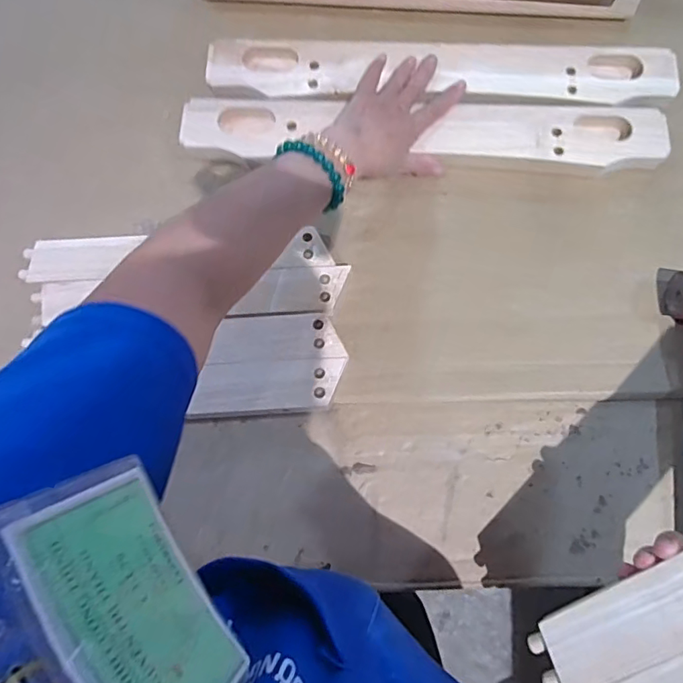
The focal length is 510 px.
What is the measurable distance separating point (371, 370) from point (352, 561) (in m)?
0.165

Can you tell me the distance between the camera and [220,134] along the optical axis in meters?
0.521

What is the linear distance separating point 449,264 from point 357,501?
0.786 ft

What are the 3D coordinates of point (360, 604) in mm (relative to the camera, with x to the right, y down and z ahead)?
(11, 129, 262)

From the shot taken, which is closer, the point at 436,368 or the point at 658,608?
the point at 658,608

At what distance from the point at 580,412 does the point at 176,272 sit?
0.367 metres

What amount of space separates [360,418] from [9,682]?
344 mm

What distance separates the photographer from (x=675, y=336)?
0.458 m

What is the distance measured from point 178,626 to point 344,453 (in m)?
0.277

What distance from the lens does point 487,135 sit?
0.491 metres

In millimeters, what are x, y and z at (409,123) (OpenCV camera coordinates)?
(67, -211, 479)

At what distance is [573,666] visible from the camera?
32.1 centimetres

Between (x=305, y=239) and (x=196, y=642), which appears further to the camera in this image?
(x=305, y=239)

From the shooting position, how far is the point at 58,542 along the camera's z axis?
179mm

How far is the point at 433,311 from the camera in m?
0.494

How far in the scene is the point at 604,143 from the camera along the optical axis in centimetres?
47.8

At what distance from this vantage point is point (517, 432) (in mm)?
459

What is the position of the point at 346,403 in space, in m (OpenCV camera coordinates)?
(0.006, 0.056, 0.476)

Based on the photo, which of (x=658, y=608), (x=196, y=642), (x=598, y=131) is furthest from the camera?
(x=598, y=131)

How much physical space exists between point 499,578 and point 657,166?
42.4 cm

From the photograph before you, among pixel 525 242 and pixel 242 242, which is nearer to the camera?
pixel 242 242

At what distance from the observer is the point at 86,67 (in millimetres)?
572

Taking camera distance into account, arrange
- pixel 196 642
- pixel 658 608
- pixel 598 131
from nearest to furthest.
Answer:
pixel 196 642 < pixel 658 608 < pixel 598 131
